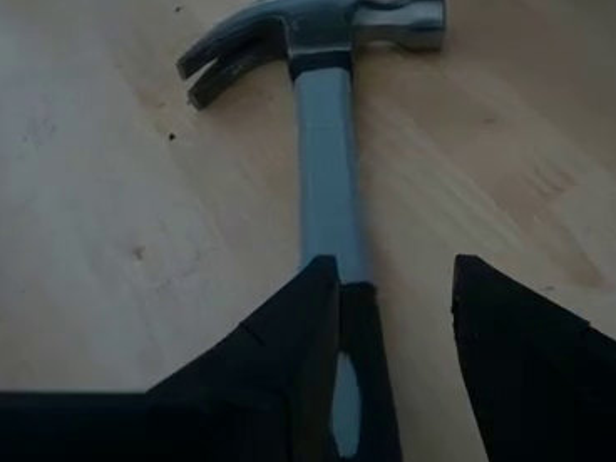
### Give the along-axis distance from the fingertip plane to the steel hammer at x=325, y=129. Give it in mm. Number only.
91

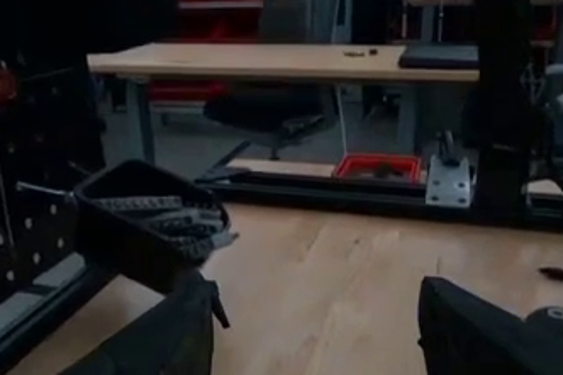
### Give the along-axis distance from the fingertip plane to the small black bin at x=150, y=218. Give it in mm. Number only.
321

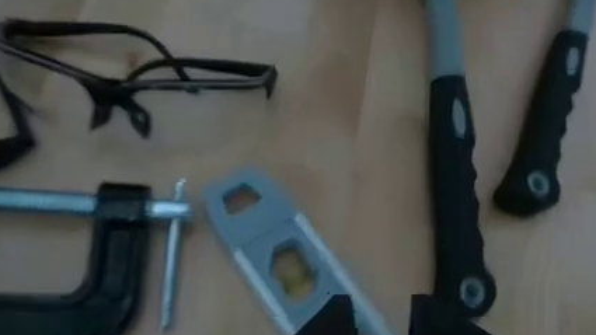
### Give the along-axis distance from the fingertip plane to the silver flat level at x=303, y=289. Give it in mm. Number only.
106

